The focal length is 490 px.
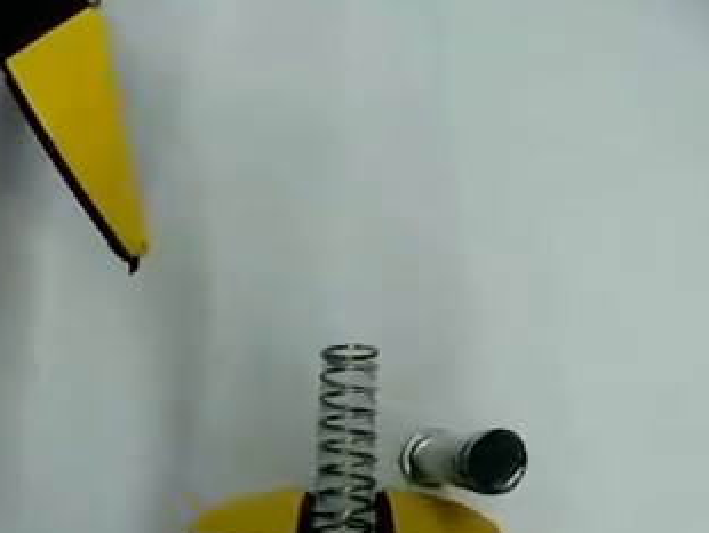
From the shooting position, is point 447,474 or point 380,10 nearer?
point 447,474

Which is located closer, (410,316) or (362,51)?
(410,316)

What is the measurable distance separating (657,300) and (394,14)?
161 mm

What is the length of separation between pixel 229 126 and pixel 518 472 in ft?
0.483

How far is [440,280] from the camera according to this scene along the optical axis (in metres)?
0.149

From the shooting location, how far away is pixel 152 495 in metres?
0.119

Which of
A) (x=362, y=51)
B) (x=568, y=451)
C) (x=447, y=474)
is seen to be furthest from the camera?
(x=362, y=51)

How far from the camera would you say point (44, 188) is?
0.156 m

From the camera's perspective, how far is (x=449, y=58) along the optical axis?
0.187m

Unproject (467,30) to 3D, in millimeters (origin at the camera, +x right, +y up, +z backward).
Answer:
(52, 105, -195)

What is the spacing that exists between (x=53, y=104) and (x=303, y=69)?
124 millimetres

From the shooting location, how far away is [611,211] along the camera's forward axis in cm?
16.3

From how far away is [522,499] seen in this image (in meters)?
0.124

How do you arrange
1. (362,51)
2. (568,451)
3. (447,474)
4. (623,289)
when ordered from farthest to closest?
(362,51) > (623,289) > (568,451) > (447,474)

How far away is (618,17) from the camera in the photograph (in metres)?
0.213

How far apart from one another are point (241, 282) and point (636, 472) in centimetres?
14.2

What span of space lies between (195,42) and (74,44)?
0.128 m

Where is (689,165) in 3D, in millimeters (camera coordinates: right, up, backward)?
(151, 46, -176)

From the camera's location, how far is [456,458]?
0.255ft

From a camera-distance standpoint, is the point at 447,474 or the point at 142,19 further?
the point at 142,19

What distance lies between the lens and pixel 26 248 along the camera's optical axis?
0.146m

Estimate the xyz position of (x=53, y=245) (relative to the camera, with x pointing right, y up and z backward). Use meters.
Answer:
(-0.105, 0.008, -0.147)

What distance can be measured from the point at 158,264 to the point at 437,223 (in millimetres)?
91
